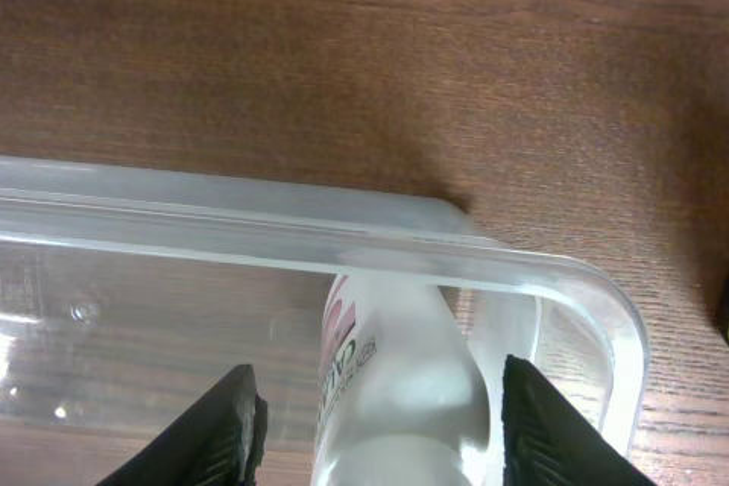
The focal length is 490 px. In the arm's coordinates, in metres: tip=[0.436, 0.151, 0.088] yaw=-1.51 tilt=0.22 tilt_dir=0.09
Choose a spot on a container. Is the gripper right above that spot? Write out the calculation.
Container: pixel (88, 281)
Where the gripper would land: (363, 248)
Error right in the picture ≈ -0.108 m
Error up in the picture ≈ -0.015 m
Picture right, in the arm's axes = (cos(yaw), sin(yaw)) = (cos(-1.51), sin(-1.51)) = (0.061, -0.998)
Picture up, in the arm's axes = (-sin(yaw), cos(yaw)) = (0.998, 0.061)
Move = error right × picture right + error up × picture up = -0.108 × (0.061, -0.998) + (-0.015) × (0.998, 0.061) = (-0.022, 0.107) m
New position = tip + move = (0.436, 0.151) + (-0.022, 0.107) = (0.414, 0.258) m
Length of the move = √((-0.022)² + 0.107²) = 0.109 m
Lined up (within 0.02 m)? 0.109 ≥ 0.02, so no
